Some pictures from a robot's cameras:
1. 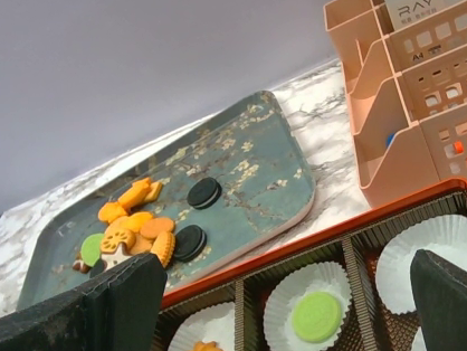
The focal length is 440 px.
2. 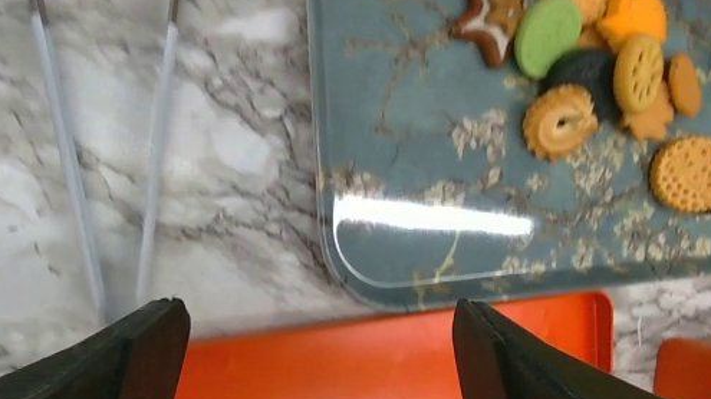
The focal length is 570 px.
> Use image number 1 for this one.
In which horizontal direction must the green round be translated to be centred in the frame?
left
